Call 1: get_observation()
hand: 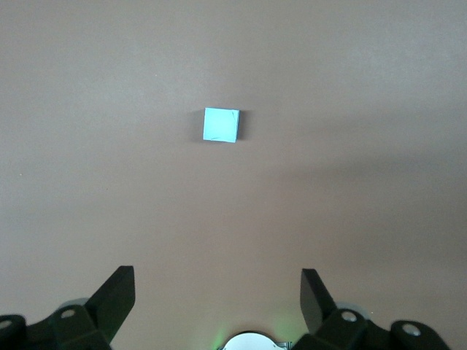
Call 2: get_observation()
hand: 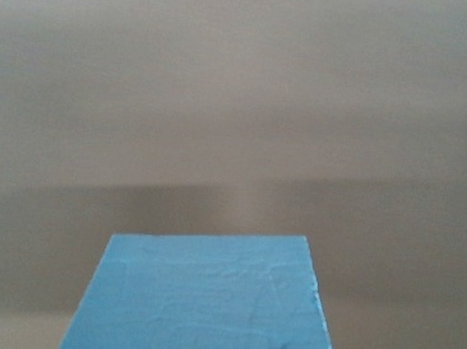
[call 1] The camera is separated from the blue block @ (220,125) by 53 centimeters.
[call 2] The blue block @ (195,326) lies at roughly 12 centimeters from the camera.
